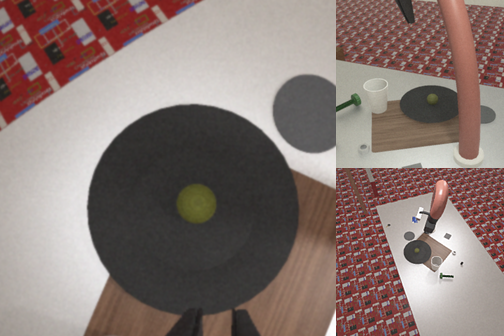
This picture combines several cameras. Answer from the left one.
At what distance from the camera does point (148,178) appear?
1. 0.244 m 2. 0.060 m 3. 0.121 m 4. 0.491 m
4. 0.491 m

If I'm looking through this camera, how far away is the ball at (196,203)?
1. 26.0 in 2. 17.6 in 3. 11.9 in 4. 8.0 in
2. 17.6 in

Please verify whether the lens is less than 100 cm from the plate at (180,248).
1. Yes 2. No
1. Yes

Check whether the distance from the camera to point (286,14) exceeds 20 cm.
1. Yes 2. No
1. Yes

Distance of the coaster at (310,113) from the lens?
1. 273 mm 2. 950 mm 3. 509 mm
3. 509 mm

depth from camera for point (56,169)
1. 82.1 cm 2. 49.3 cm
2. 49.3 cm

